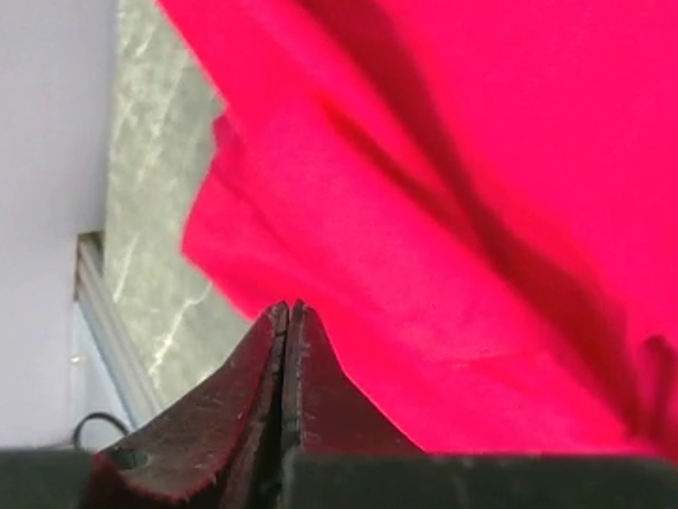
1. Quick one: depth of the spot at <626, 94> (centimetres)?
about 16.9 cm
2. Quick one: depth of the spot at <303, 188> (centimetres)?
about 24.9 cm
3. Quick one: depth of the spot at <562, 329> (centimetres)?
about 19.4 cm
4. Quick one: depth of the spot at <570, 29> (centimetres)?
about 17.8 cm
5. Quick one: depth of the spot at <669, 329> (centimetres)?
about 17.0 cm
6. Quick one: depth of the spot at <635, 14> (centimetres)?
about 16.3 cm
